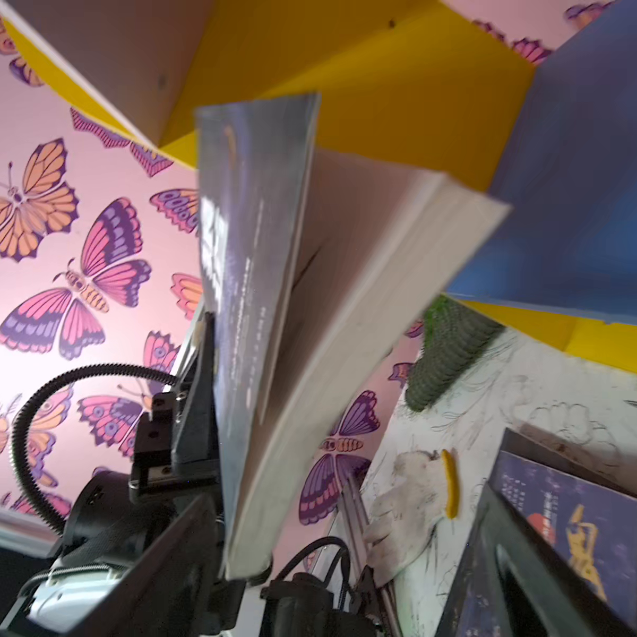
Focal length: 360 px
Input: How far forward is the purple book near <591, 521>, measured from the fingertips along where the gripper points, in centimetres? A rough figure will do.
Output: 8 cm
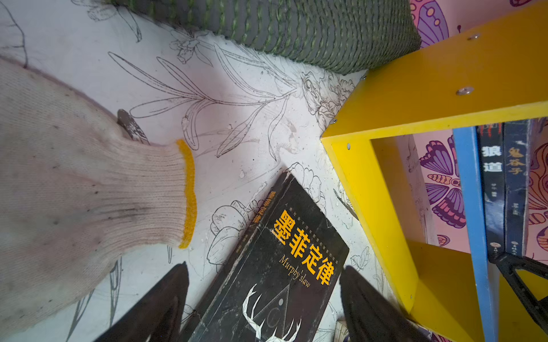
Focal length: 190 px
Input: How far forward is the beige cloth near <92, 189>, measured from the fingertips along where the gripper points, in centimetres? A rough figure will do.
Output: 4 cm
